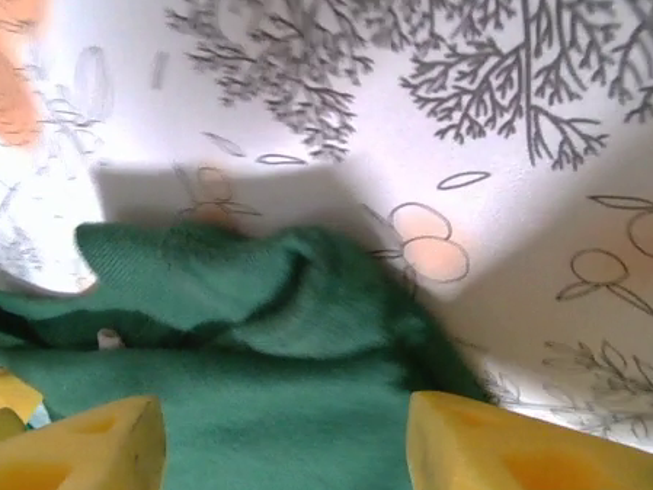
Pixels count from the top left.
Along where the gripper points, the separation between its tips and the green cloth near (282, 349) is 0.8 inches.
